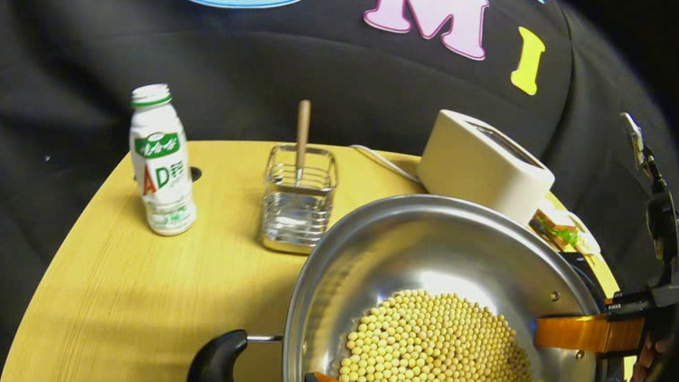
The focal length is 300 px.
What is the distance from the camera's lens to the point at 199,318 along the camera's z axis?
220 millimetres

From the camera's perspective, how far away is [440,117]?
508mm

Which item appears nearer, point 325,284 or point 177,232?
point 325,284

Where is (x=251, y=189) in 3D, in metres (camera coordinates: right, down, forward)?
(-0.133, -0.004, 0.430)

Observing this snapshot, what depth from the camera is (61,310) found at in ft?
0.533

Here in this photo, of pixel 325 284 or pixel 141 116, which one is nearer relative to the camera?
pixel 325 284

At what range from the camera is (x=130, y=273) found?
0.781ft

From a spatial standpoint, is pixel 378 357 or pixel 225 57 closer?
pixel 378 357

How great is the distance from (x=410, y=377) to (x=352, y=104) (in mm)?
645

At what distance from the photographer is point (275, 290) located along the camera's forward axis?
0.276 meters

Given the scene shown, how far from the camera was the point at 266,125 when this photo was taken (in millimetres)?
656

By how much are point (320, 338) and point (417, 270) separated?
11.6 cm

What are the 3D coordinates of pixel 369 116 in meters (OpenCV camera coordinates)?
(0.083, -0.213, 0.713)

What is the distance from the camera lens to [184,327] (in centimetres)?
20.7

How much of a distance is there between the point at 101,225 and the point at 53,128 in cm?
39.4

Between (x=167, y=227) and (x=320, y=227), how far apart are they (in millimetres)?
183

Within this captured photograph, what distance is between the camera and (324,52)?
0.586m

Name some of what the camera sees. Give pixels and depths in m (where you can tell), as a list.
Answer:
- white toaster (483, 167): 0.404 m
- white bottle (162, 160): 0.255 m
- wire basket (297, 207)
- pot (447, 280): 0.247 m
- wooden table (112, 298): 0.203 m
